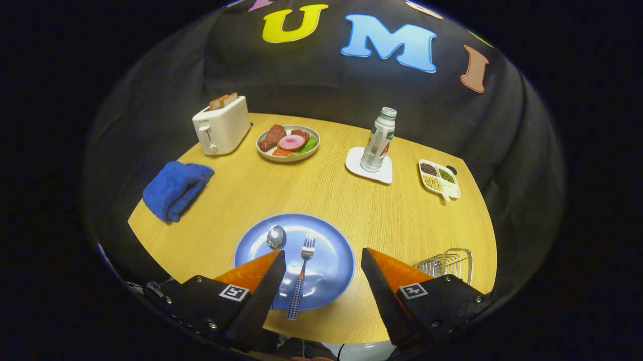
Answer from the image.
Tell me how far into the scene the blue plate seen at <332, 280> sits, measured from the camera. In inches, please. 8.4 in.
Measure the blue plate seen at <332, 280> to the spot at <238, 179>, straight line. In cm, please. approx 32.4 cm
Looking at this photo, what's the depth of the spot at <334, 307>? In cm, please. About 18.9 cm from the camera.
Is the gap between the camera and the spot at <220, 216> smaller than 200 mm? No
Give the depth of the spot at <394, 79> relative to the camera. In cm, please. 40.2 cm.
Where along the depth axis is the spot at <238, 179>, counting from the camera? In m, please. 0.361 m or so.
